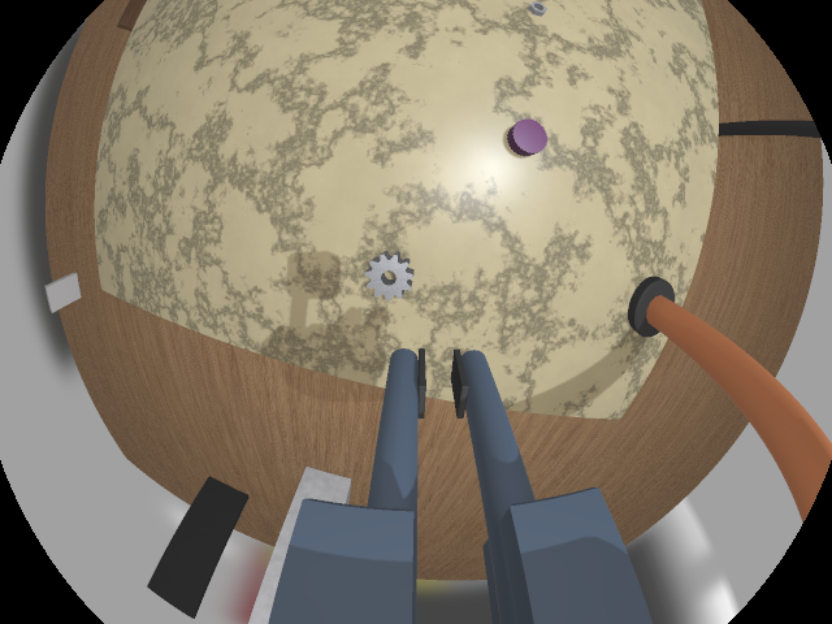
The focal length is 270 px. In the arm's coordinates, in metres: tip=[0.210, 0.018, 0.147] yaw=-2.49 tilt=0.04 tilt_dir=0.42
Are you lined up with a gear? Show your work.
Gear: pixel (385, 282)
Going straight down, the gripper lands at: (433, 260)
Offset right in the picture ≈ -0.052 m
Offset up in the picture ≈ -0.024 m
Picture right, in the arm's axes = (cos(yaw), sin(yaw)) = (cos(-2.49), sin(-2.49)) = (-0.795, -0.606)
Picture up, in the arm's axes = (-sin(yaw), cos(yaw)) = (0.606, -0.795)
Move = offset right * picture right + offset up * picture up = -0.052 * (-0.795, -0.606) + (-0.024) * (0.606, -0.795) = (0.027, 0.051) m
Goal = tip + move = (0.210, 0.018) + (0.027, 0.051) = (0.237, 0.069) m
Length of the move = sqrt(0.027^2 + 0.051^2) = 0.058 m
Lined up (within 0.02 m)? 0.058 >= 0.02, so no
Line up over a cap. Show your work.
Cap: pixel (527, 137)
Going straight down, the gripper lands at: (433, 260)
Offset right in the picture ≈ 0.089 m
Offset up in the picture ≈ 0.143 m
Picture right, in the arm's axes = (cos(yaw), sin(yaw)) = (cos(-2.49), sin(-2.49)) = (-0.795, -0.606)
Picture up, in the arm's axes = (-sin(yaw), cos(yaw)) = (0.606, -0.795)
Move = offset right * picture right + offset up * picture up = 0.089 * (-0.795, -0.606) + 0.143 * (0.606, -0.795) = (0.016, -0.168) m
Goal = tip + move = (0.210, 0.018) + (0.016, -0.168) = (0.226, -0.150) m
Length of the move = sqrt(0.016^2 + (-0.168)^2) = 0.169 m
Lined up before moving (within 0.02 m)? 0.169 >= 0.02, so no
